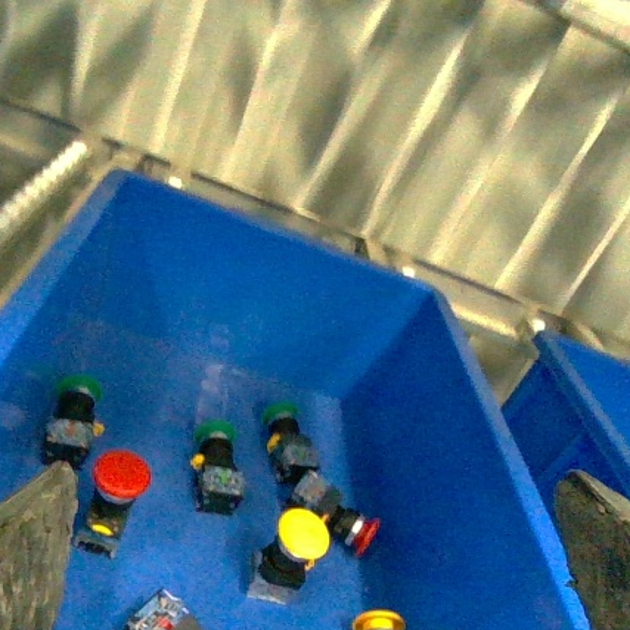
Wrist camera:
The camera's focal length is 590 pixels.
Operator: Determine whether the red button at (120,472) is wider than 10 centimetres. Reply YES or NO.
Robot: NO
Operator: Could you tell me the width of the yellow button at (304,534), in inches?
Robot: approximately 1.6 inches
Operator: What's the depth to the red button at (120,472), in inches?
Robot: approximately 16.1 inches
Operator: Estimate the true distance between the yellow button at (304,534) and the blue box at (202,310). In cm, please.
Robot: approximately 28.8 centimetres
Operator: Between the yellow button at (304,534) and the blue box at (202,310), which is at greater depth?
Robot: the blue box
